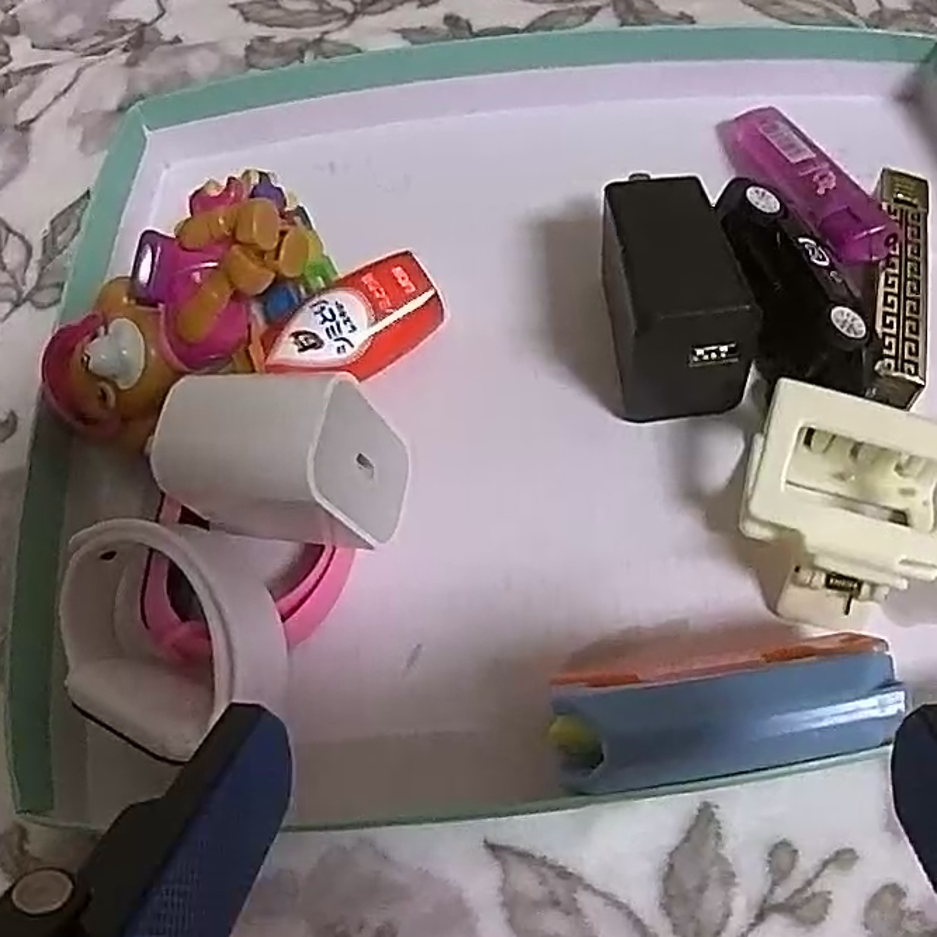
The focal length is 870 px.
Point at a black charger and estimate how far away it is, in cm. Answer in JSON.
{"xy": [677, 319], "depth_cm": 18.7}
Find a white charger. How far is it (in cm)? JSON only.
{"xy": [295, 460], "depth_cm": 15.3}
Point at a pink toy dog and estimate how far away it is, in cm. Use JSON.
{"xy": [169, 319], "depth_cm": 18.5}
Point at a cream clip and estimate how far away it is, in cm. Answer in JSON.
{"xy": [857, 488], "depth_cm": 19.2}
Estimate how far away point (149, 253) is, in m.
0.182
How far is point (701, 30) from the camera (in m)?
0.258
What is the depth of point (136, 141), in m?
0.247
